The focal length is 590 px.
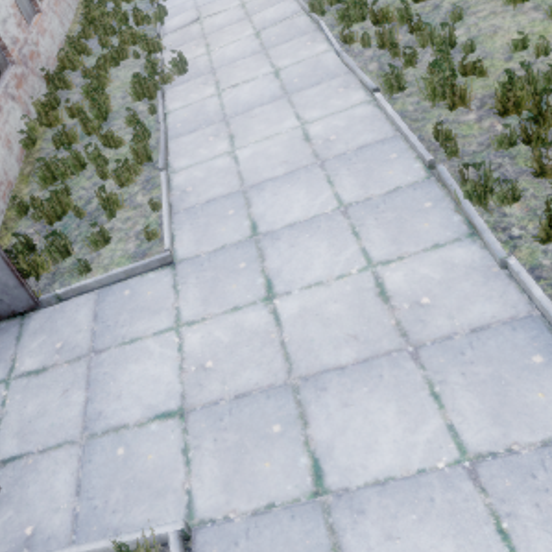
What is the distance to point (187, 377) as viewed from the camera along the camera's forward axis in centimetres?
569

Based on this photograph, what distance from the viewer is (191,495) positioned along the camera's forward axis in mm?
4886

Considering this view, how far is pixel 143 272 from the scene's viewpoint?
6.91 meters

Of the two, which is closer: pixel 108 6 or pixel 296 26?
pixel 296 26

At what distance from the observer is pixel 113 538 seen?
4.63 m

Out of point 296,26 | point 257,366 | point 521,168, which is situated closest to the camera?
point 257,366

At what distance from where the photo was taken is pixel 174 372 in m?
5.77

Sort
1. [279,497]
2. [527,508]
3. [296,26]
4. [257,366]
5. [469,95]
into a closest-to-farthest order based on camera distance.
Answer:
[527,508]
[279,497]
[257,366]
[469,95]
[296,26]

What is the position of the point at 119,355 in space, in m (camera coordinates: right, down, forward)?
(-1.65, 0.80, 6.11)

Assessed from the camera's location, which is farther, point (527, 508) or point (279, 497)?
point (279, 497)

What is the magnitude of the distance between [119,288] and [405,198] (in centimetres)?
334

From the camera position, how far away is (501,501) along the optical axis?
439 centimetres

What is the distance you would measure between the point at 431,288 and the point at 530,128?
2.15 m

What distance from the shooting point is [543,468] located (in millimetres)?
4469

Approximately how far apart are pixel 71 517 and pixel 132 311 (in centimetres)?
221

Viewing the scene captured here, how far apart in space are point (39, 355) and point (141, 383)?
1.47 meters

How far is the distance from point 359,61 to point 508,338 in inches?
212

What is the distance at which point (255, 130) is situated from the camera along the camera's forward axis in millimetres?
8506

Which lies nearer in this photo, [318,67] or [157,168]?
[157,168]

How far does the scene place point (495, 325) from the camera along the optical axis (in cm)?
527

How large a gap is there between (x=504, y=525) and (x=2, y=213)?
306 inches

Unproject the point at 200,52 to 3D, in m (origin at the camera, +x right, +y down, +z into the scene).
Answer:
(-1.51, -4.51, 11.32)

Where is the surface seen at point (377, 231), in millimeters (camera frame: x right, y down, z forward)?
(976, -498, 6369)
